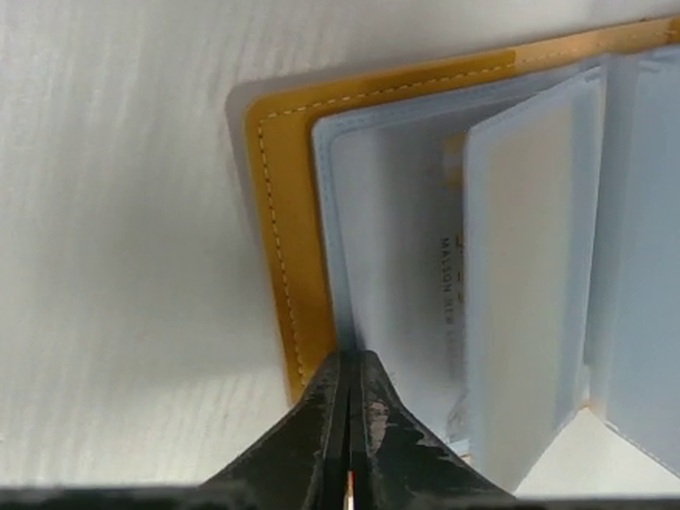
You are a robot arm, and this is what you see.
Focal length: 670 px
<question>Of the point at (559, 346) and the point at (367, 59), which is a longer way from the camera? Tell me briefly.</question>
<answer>The farther one is the point at (559, 346).</answer>
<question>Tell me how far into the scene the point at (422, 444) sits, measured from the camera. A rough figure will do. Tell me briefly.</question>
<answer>The depth is 9 cm.</answer>
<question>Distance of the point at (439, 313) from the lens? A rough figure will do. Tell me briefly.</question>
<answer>Estimated at 15 cm.</answer>
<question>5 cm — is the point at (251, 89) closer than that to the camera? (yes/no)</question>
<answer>no</answer>
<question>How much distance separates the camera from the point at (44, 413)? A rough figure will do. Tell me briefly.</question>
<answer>14 cm from the camera.</answer>
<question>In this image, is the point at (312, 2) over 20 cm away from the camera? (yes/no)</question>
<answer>no</answer>
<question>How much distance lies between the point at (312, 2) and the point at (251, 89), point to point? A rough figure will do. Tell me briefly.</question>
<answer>I get 2 cm.</answer>
